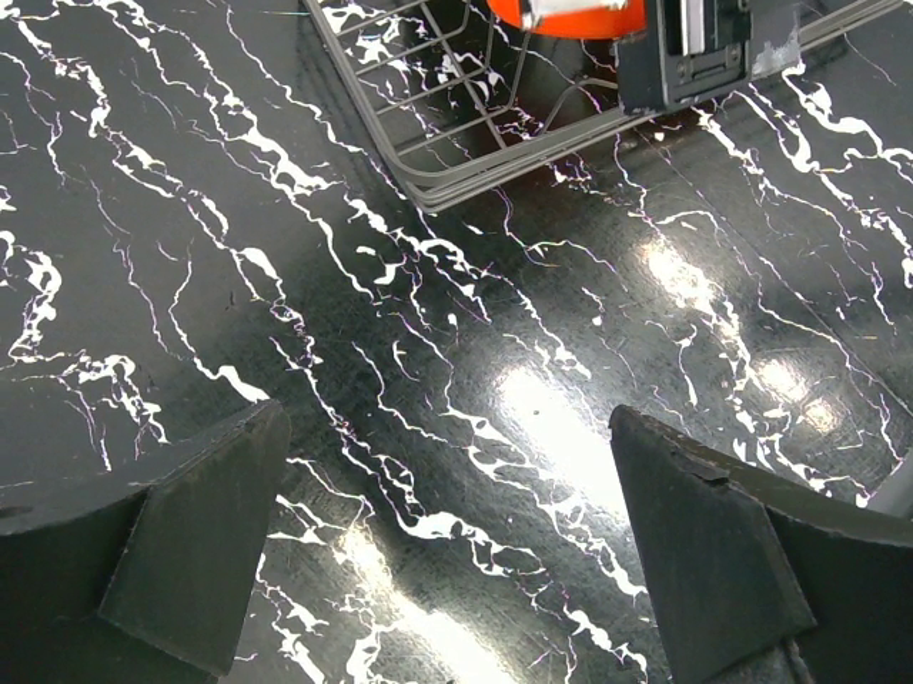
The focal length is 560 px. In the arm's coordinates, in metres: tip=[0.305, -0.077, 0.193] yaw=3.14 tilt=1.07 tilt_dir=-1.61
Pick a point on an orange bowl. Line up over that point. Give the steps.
Orange bowl: pixel (591, 24)
Going straight down, the gripper lands at: (434, 442)
Gap right in the picture ≈ 0.063 m
Gap up in the picture ≈ 0.179 m
Picture right, in the arm's axes = (cos(yaw), sin(yaw)) = (cos(3.14), sin(3.14)) = (-1.000, 0.002)
Picture up, in the arm's axes = (-sin(yaw), cos(yaw)) = (-0.002, -1.000)
Move = gap right × picture right + gap up × picture up = 0.063 × (-1.000, 0.002) + 0.179 × (-0.002, -1.000) = (-0.063, -0.179) m
New position = tip + move = (0.305, -0.077) + (-0.063, -0.179) = (0.242, -0.256) m
Length of the move = √((-0.063)² + (-0.179)²) = 0.190 m
Lined up to begin with (within 0.02 m)? 0.190 ≥ 0.02, so no
